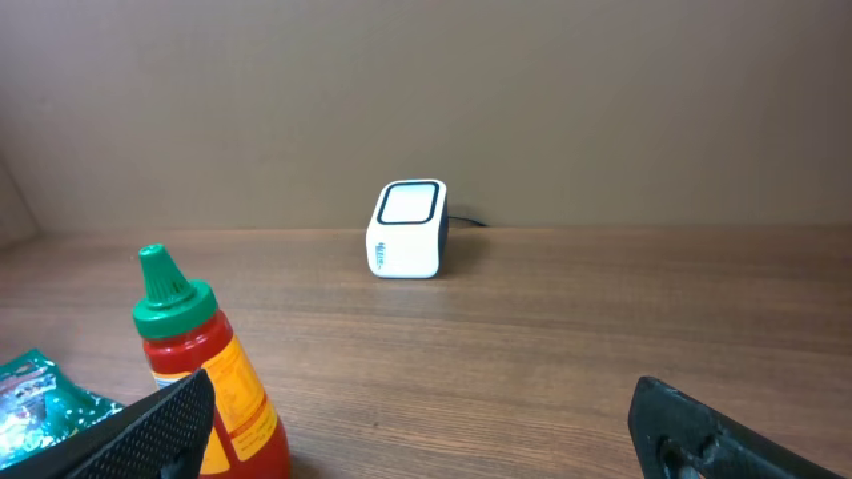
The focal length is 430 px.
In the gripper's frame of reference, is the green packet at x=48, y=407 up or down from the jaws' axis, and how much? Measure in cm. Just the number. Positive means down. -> +20.4
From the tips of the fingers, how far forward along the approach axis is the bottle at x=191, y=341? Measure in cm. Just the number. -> 10.5
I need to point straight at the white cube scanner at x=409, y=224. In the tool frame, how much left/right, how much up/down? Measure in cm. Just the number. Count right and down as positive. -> [-1.8, +12.8]
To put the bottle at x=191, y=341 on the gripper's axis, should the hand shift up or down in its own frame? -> down
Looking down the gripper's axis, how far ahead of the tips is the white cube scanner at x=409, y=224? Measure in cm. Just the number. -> 40.4
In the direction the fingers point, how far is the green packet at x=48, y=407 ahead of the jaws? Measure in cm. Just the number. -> 19.0
